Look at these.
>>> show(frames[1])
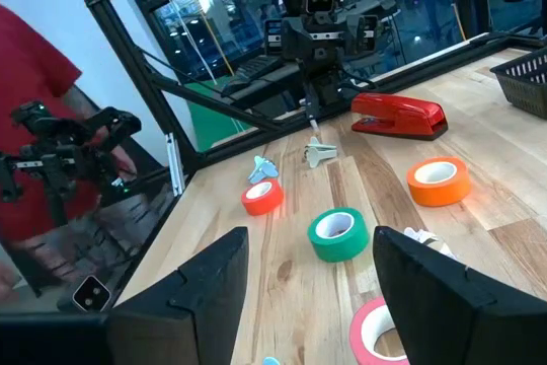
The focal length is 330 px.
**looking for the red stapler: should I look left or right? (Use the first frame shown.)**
right

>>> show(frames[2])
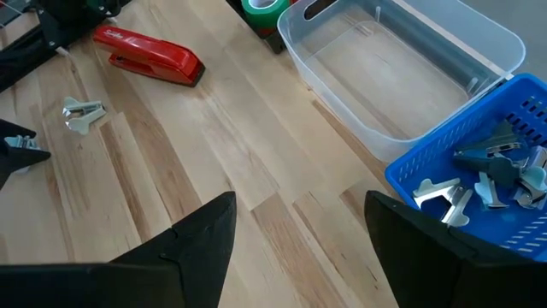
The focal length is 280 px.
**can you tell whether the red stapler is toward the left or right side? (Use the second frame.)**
left

